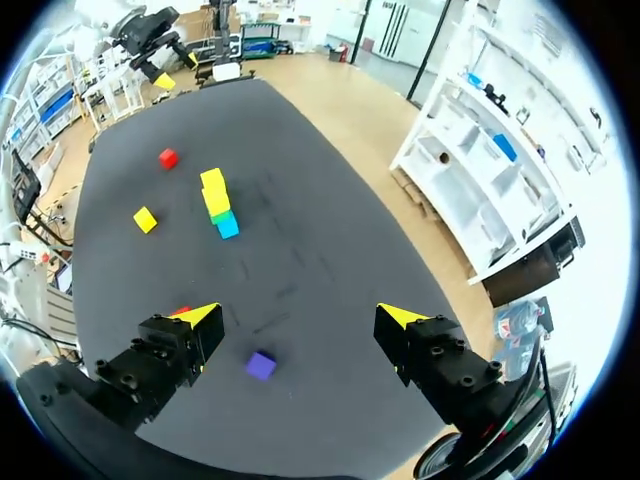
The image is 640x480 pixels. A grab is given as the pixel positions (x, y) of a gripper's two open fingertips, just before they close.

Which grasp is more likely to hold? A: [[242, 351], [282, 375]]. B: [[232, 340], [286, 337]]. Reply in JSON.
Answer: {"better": "A", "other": "misses"}

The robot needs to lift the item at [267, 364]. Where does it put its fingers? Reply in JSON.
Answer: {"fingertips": [[245, 355], [278, 373]]}

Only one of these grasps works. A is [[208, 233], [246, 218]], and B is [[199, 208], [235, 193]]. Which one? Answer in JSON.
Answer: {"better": "B", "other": "misses"}

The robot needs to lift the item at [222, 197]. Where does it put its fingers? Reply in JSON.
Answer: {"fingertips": [[200, 207], [234, 194]]}

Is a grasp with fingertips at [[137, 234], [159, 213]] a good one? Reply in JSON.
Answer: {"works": true}

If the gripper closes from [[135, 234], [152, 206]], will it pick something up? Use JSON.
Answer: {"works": true}

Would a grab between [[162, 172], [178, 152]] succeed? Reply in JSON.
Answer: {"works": true}

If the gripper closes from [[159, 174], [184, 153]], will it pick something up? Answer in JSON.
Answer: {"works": true}

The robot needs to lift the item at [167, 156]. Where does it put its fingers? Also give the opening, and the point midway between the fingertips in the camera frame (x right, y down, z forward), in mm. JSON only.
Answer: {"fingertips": [[157, 166], [183, 157]], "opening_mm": 69, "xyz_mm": [-310, -163, 385]}

